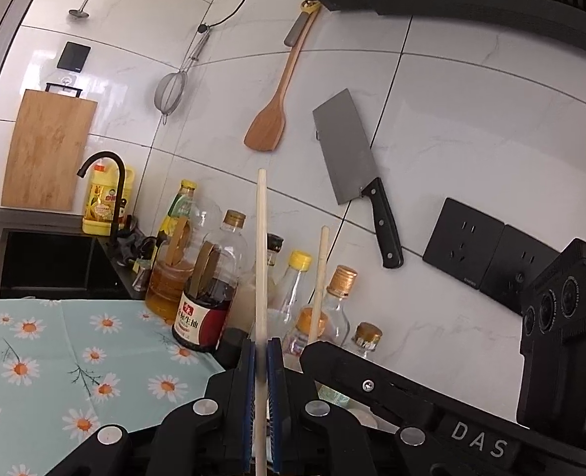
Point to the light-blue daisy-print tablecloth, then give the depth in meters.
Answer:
(53,367), 0.311 meters

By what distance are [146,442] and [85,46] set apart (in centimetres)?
104.7

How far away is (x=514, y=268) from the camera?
296 mm

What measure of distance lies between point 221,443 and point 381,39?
22.79 inches

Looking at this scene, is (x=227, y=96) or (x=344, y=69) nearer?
(x=344, y=69)

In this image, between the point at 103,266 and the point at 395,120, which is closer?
the point at 395,120

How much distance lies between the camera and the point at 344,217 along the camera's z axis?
0.46 metres

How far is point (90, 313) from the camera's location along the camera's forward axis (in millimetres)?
473

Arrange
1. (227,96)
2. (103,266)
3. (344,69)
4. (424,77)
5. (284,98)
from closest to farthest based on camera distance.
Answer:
(424,77) → (344,69) → (284,98) → (227,96) → (103,266)

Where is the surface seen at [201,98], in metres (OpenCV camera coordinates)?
(-0.245, -0.401, 0.776)

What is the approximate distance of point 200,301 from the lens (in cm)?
50.2

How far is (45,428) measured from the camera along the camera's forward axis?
0.707 feet

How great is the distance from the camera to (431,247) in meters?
0.37

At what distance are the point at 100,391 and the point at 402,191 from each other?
50.5 centimetres

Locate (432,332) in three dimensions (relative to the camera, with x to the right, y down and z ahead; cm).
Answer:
(18.4, 11.7, 35.8)

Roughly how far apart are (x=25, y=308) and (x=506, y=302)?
2.440 ft

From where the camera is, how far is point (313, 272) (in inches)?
18.93

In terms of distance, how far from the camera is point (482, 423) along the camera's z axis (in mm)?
63

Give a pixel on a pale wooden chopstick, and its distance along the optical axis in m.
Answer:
(260,248), 0.139 m
